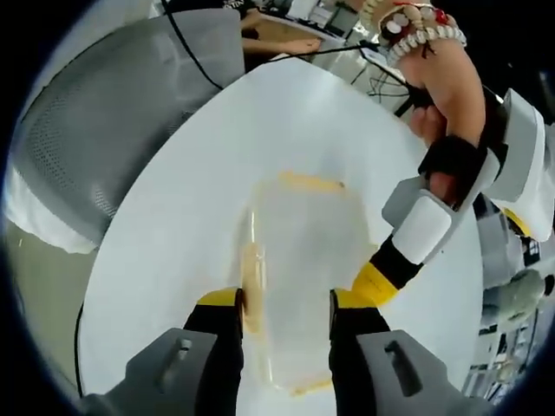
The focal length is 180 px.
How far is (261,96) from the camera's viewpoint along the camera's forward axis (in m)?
0.301

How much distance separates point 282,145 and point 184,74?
8.29 inches

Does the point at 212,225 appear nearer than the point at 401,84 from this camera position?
Yes

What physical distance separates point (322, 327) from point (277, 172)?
0.199 metres

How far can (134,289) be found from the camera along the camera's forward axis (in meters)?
0.128

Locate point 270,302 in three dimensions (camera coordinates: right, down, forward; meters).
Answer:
(-0.014, 0.093, 0.172)

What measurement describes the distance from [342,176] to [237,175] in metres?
0.160

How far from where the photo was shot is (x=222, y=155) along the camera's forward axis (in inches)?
8.71

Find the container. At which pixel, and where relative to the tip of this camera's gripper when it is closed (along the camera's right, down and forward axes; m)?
[303, 234], offset (0.012, -0.028, 0.087)

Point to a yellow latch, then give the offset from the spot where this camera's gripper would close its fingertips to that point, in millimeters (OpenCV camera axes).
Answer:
(251, 269), offset (-44, 3, 51)

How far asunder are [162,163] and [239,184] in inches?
4.21

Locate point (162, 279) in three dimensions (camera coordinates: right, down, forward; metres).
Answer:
(-0.120, 0.068, 0.144)

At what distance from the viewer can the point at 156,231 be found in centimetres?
16.0

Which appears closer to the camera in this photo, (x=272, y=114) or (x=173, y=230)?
(x=173, y=230)

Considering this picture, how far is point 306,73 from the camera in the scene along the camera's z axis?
0.426m

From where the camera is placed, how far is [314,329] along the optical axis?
0.564ft

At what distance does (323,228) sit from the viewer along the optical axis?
0.742 feet

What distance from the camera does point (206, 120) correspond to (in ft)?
0.779

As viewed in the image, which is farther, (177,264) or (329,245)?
(329,245)

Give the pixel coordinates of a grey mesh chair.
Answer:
(113, 113)
